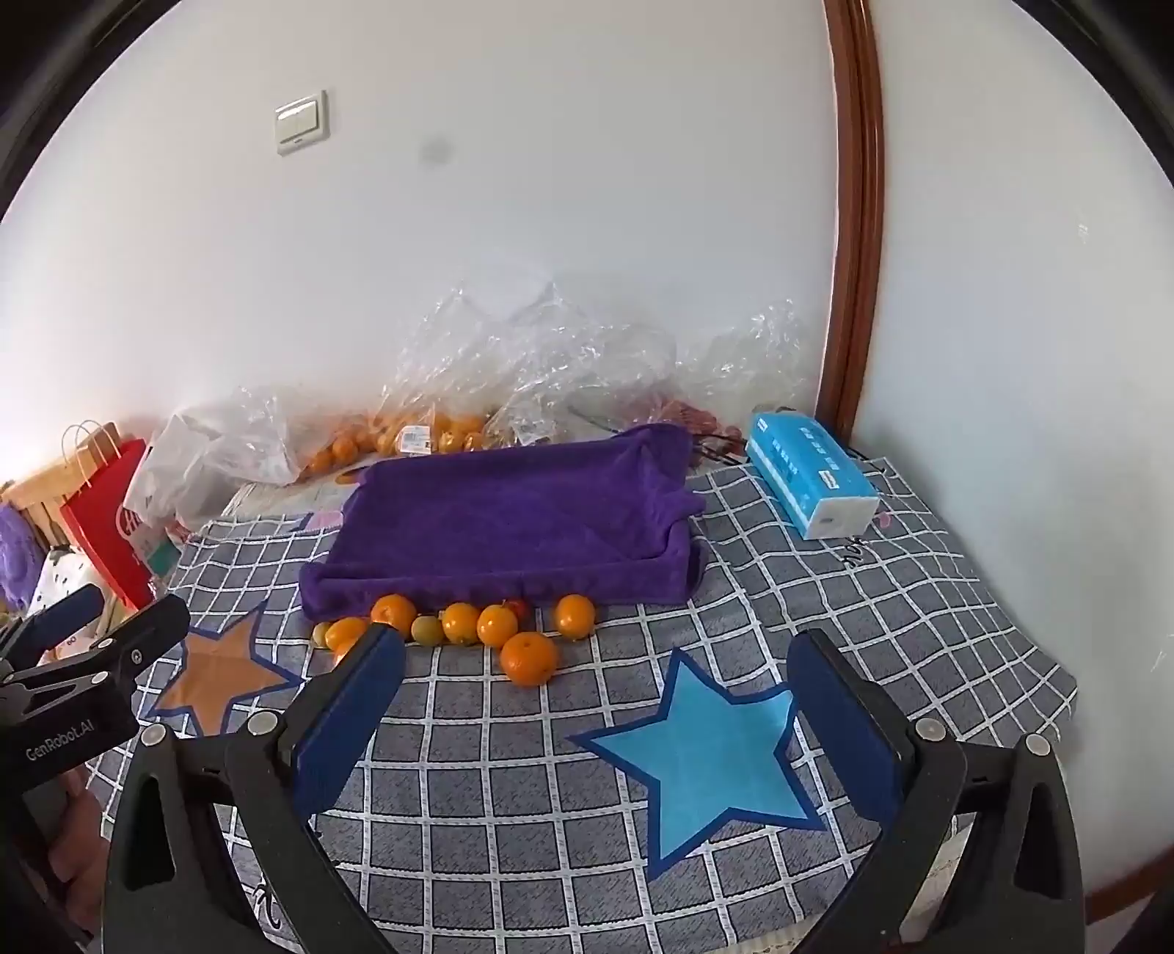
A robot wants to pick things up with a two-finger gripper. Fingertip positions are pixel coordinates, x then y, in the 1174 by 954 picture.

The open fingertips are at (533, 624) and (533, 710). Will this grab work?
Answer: Yes

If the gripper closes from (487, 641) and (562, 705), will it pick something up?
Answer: No

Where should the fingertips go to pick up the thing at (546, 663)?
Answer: [[490, 674], [571, 655]]

